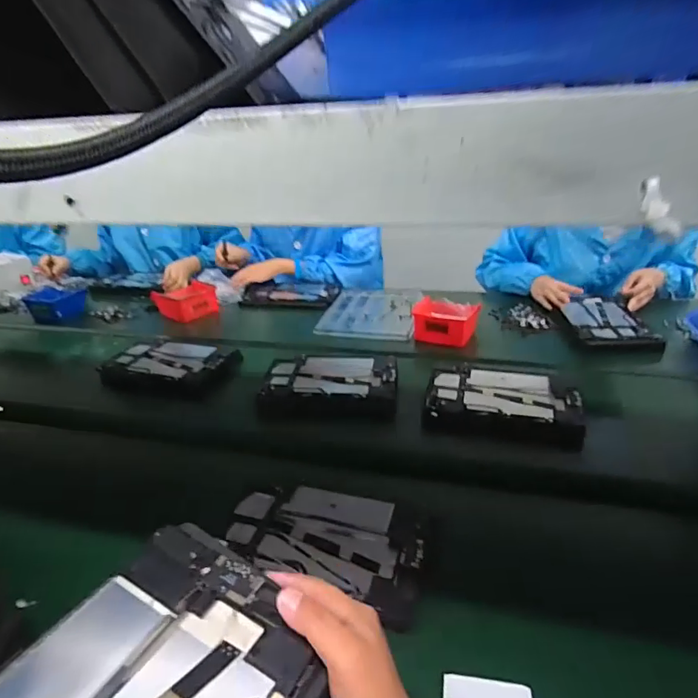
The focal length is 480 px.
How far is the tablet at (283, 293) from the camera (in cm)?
128.8
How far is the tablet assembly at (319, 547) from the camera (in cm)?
55.4
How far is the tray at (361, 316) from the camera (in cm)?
118.1
